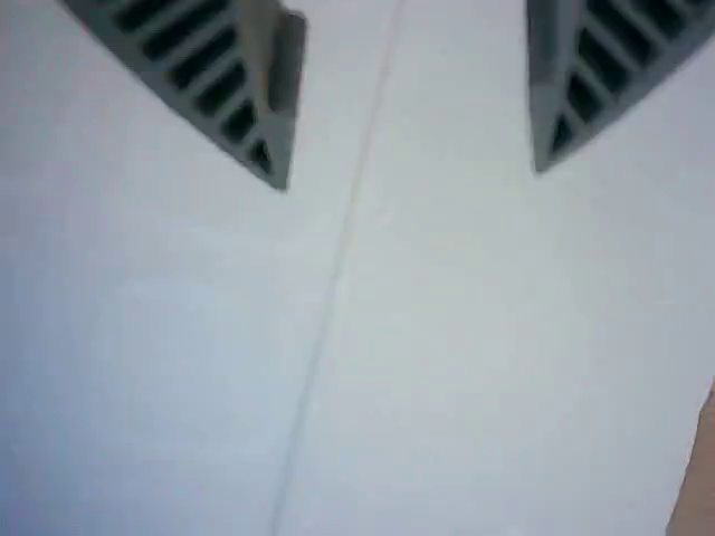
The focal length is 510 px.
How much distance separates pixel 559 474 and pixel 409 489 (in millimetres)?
77

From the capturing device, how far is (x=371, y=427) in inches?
10.39

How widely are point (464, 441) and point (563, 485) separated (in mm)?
53

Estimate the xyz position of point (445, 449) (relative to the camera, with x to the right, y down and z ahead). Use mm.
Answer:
(51, 97, 263)

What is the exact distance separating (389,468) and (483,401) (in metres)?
0.06

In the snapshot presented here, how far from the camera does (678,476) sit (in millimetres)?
256

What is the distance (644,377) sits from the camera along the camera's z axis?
271 mm

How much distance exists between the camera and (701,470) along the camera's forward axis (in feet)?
0.84

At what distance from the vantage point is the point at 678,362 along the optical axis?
10.80 inches

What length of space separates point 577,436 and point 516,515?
0.05 meters

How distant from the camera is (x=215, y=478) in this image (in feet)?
0.84

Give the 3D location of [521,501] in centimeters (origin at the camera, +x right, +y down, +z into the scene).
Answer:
(8.8, 12.0, 25.5)

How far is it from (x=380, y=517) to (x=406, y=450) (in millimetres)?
34

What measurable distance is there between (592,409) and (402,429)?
10.0 centimetres

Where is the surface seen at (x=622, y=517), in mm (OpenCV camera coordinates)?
(137, 126, 251)

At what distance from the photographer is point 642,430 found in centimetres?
26.5

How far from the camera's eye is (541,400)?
0.27m

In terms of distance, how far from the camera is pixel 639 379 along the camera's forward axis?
0.889ft
